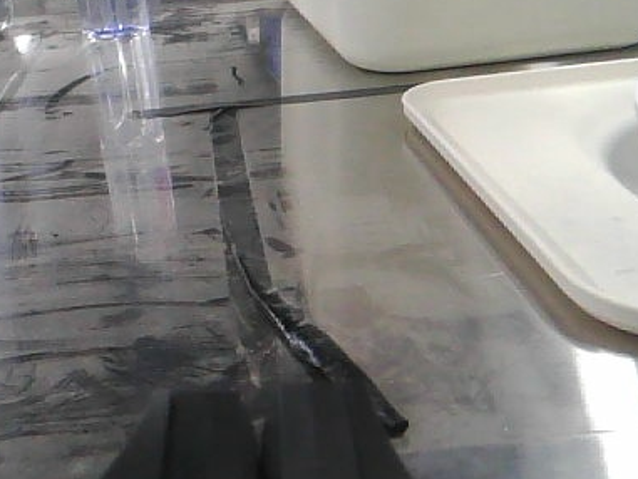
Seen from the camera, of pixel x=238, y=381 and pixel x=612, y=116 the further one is pixel x=612, y=116.
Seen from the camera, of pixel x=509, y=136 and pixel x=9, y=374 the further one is pixel x=509, y=136.
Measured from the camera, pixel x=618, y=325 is 27.2 cm away.
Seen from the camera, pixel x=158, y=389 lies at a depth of 25.4 cm.
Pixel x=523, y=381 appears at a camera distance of 25.2 cm.
